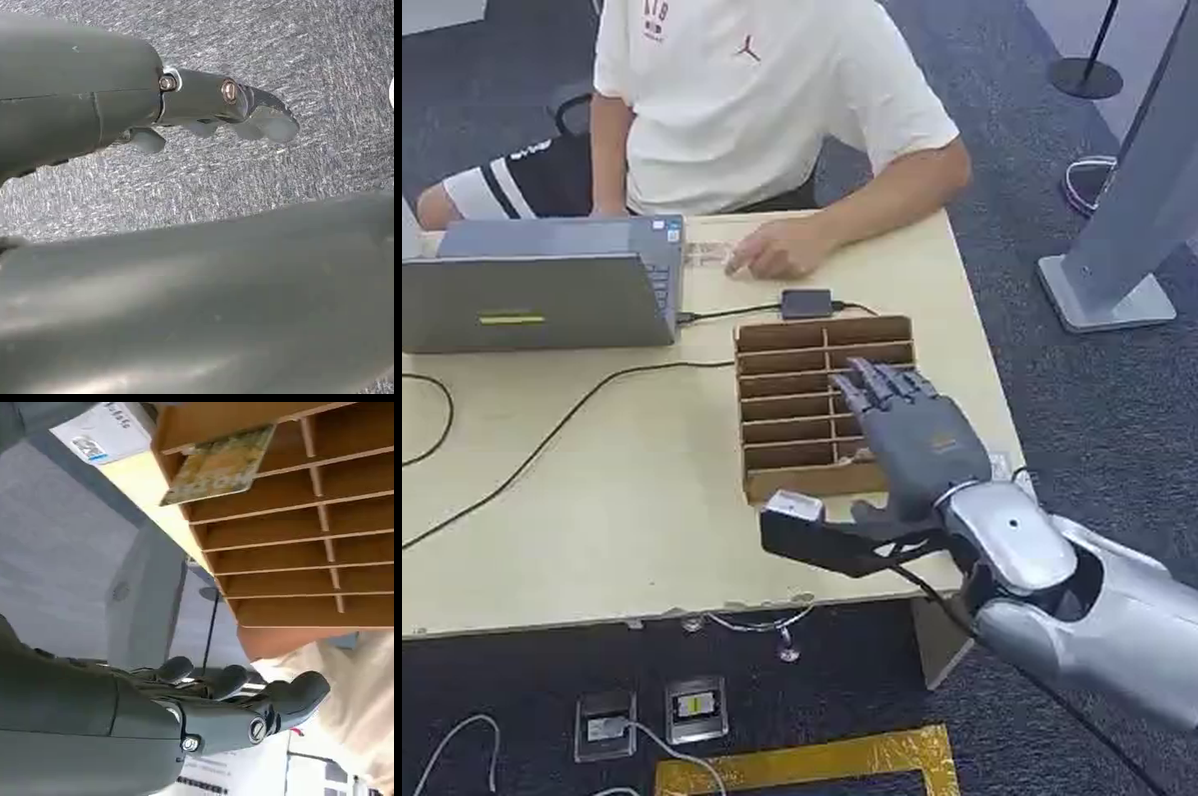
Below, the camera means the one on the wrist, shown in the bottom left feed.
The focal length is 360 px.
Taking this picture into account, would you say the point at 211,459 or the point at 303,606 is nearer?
the point at 211,459

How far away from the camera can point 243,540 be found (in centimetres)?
25.3

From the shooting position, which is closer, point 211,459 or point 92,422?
point 211,459

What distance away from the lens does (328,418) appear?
0.652 ft

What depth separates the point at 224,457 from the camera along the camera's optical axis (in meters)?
0.187

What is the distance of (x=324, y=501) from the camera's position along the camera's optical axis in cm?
20.3

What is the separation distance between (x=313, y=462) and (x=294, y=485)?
31 mm

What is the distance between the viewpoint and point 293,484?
22.1 centimetres

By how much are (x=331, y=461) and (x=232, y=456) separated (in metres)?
0.054

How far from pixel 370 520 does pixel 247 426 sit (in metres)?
0.092

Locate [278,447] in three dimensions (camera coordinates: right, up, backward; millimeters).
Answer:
(49, 91, -210)

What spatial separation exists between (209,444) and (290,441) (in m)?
0.049

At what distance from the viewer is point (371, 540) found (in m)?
0.227

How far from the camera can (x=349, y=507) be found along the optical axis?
0.723ft

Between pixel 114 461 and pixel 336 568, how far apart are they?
0.206m

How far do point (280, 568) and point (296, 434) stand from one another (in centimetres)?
9.0

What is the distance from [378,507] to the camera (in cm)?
20.9

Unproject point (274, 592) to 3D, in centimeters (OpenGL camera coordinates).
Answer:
(6.1, 0.5, -27.5)

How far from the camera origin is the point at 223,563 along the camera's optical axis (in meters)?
0.285

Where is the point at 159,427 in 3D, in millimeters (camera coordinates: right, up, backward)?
(-23, 110, -229)
